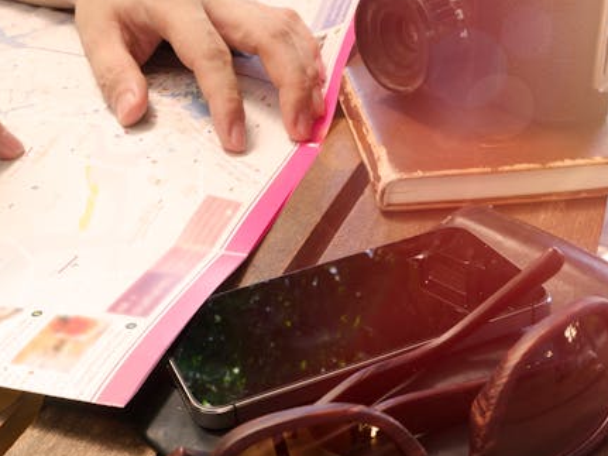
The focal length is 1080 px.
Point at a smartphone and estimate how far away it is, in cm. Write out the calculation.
Location: (337, 324)
Edges: (177, 377), (512, 264)
Apparent size = √((512 − 177)² + (377 − 264)²) = 354 px
Actual size ≈ 10.9 cm
Depth = focal length × actual size / apparent size = 1080 × 10.9 / 354 = 33.3 cm
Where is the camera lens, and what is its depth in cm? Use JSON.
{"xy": [409, 30], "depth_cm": 44.3}
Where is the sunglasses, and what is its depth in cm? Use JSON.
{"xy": [401, 449], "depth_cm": 27.2}
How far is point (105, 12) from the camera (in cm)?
50.5
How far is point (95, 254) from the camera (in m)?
0.375
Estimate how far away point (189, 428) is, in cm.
31.1
